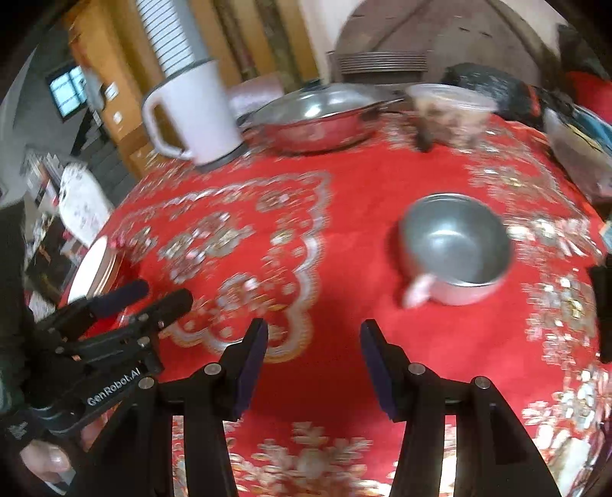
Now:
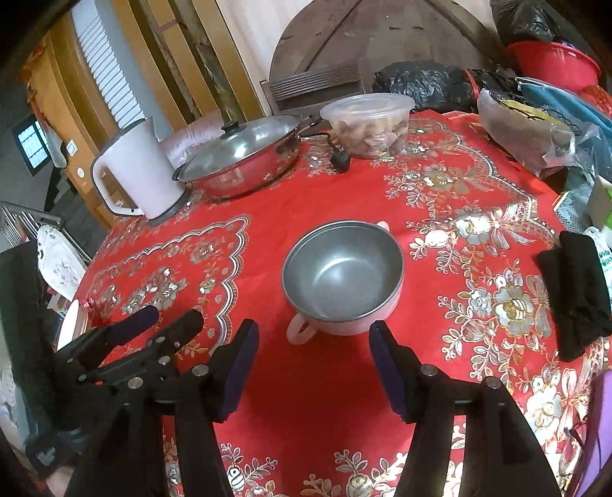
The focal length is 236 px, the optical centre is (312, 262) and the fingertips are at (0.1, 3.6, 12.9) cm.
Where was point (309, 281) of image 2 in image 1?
[424, 245]
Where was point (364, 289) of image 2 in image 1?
[474, 261]
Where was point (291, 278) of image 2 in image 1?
[407, 238]
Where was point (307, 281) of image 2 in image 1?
[422, 244]
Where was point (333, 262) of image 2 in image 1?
[445, 231]
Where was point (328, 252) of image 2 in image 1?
[440, 221]
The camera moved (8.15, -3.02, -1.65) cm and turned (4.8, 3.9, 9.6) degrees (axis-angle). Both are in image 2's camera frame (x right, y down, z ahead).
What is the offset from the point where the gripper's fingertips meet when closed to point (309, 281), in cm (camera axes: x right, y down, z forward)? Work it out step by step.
Match in image 1: (424, 245)
Lens distortion: small
Without the rotation = (424, 245) rotated by (-4.8, -3.9, -9.6) degrees = (402, 248)
Parallax in x = 402 - 309 = 93 px
Pixels from centre = 402 - 312 = 90 px
Depth = (focal length * move right - pixels from centre * move ahead) / parallax = (236 * 8.15 - 90 * (-1.65)) / 93 = (1923.4 - (-148.5)) / 93 = 2071.9 / 93 = 22.3 cm
Right of the camera = (x - centre x) * depth / focal length = (309 - 312) * 22.3 / 236 = -0.3 cm
Down from the camera = (y - centre y) * depth / focal length = (281 - 262) * 22.3 / 236 = 1.8 cm
From the fingertips = (right, down, depth) - fingertips = (-0.3, 1.8, 22.3) - (0.1, 3.6, 12.9) = (-0.4, -1.8, 9.4) cm
Is that point where the fingertips would close? no
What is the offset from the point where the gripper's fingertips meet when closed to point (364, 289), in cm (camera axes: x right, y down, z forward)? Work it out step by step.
Match in image 1: (474, 261)
Lens distortion: too large to triangulate
Estimated depth: about 21.3 cm
Right of the camera: about 4.9 cm
Down from the camera: about 2.4 cm
From the fingertips = (right, down, depth) - fingertips = (4.9, 2.4, 21.3) - (0.1, 3.6, 12.9) = (4.8, -1.2, 8.4) cm
Is that point where the fingertips would close? no
